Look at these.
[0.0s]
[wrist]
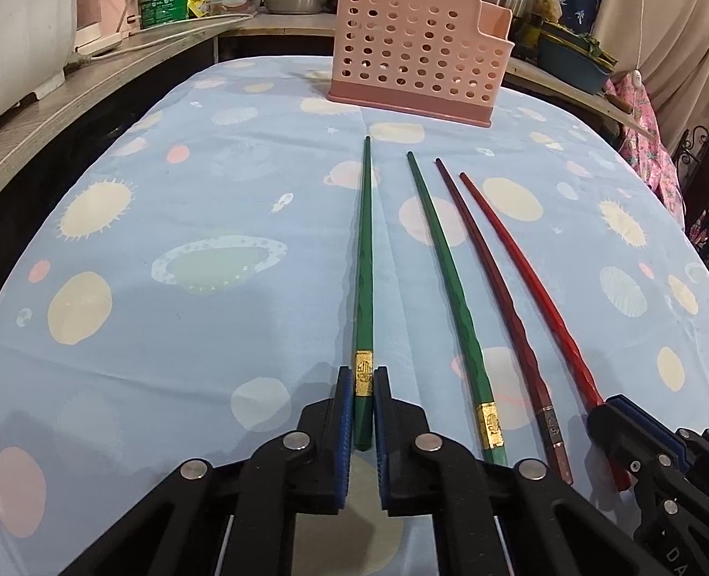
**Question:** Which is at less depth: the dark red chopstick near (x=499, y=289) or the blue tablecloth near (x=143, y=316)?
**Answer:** Going with the blue tablecloth.

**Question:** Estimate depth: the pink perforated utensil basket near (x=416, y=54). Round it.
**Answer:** Roughly 27 centimetres from the viewpoint.

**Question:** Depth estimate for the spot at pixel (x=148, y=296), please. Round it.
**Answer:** I'd estimate 15 centimetres.

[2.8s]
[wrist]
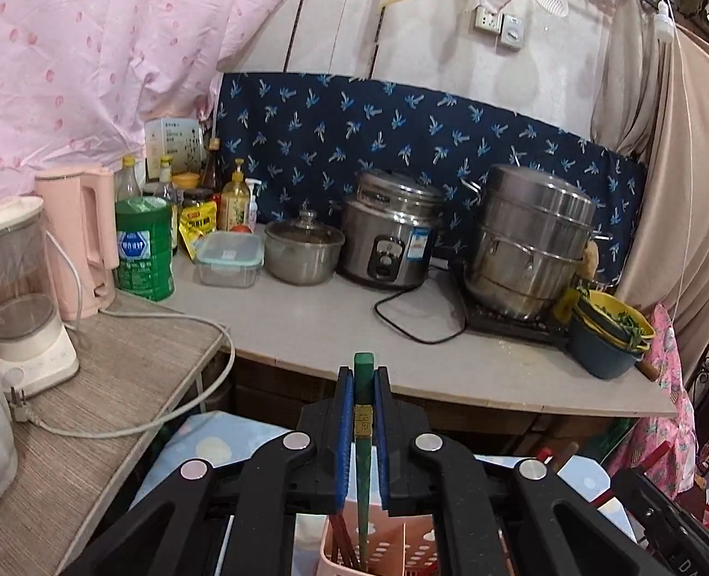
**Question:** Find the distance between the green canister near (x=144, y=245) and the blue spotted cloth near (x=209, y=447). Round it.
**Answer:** Around 36 centimetres.

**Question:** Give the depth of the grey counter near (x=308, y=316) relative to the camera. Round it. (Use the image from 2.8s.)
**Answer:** The camera is 65 centimetres from the grey counter near (x=308, y=316).

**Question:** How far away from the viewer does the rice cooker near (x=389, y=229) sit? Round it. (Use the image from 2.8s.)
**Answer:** I'd estimate 73 centimetres.

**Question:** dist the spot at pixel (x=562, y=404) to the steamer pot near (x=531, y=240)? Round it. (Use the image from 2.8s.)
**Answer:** Roughly 33 centimetres in a straight line.

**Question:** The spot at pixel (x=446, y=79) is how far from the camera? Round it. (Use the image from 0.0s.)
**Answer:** I'd say 29 centimetres.

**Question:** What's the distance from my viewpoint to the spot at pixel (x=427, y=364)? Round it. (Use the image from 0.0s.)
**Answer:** Estimated at 14 centimetres.

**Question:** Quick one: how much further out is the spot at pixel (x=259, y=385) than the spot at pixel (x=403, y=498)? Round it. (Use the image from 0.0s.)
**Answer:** My estimate is 7 centimetres.

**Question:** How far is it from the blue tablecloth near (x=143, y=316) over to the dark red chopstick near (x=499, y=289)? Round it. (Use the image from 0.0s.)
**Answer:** Around 19 centimetres, point to point.

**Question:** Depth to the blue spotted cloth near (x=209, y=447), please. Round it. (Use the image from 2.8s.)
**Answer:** The blue spotted cloth near (x=209, y=447) sits about 37 centimetres away.

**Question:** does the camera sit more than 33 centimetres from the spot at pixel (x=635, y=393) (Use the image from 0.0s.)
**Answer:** No

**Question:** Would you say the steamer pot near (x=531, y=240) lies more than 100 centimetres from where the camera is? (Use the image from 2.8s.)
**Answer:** No

